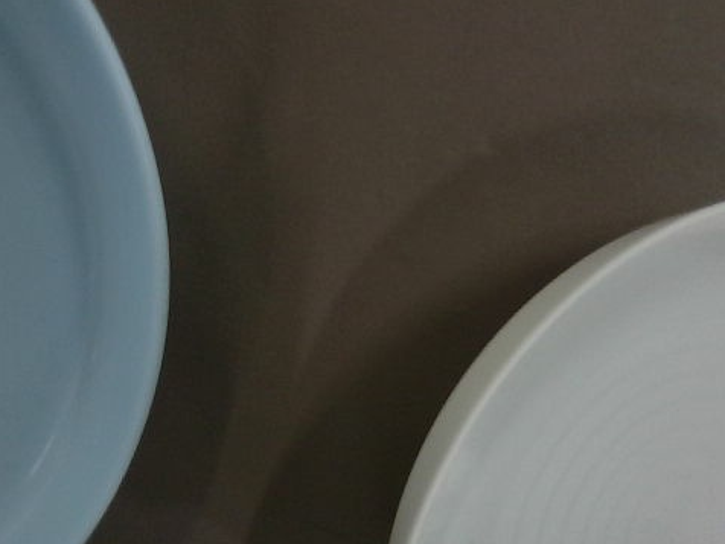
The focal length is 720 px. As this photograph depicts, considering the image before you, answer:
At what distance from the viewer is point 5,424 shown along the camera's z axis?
5.33 inches

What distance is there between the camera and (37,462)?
0.14 meters

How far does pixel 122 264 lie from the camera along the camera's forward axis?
0.420 feet

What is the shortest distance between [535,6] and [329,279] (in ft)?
0.24

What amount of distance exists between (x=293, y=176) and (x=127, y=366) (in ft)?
0.17

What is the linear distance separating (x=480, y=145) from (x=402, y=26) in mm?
31

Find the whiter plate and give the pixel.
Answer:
(643, 479)

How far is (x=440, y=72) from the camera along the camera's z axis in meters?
0.15

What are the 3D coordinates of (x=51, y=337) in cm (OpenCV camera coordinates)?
(-5.9, 1.3, 13.5)

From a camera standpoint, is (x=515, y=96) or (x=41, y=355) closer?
(x=41, y=355)

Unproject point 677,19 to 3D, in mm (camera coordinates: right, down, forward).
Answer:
(73, -59, 169)

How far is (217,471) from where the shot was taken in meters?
0.15

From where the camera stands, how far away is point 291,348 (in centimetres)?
15.5

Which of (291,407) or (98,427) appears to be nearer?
(98,427)

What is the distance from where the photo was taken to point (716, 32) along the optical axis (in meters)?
0.17

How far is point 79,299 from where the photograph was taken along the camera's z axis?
0.440ft
